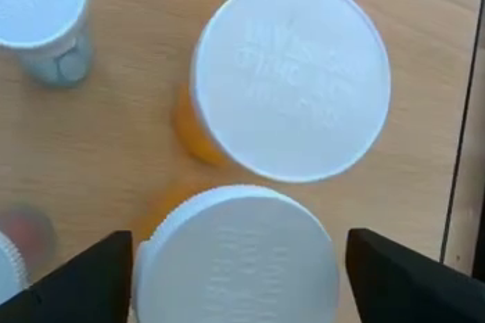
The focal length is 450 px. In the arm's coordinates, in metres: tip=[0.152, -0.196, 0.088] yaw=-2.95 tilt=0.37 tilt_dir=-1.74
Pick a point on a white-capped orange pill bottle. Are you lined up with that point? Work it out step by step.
White-capped orange pill bottle: pixel (239, 294)
Spot straight below the gripper: (252, 256)
Gap right in the picture ≈ -0.007 m
Gap up in the picture ≈ -0.005 m
Picture right, in the arm's axes = (cos(yaw), sin(yaw)) = (cos(-2.95), sin(-2.95)) = (-0.982, -0.190)
Picture up, in the arm's axes = (-sin(yaw), cos(yaw)) = (0.190, -0.982)
Move = gap right · picture right + gap up · picture up = -0.007 · (-0.982, -0.190) + (-0.005) · (0.190, -0.982) = (0.006, 0.006) m
Target = tip + move = (0.152, -0.196) + (0.006, 0.006) = (0.158, -0.190) m
Distance to move = √(0.006² + 0.006²) = 0.008 m
Lined up (within 0.02 m)? 0.008 < 0.02, so yes
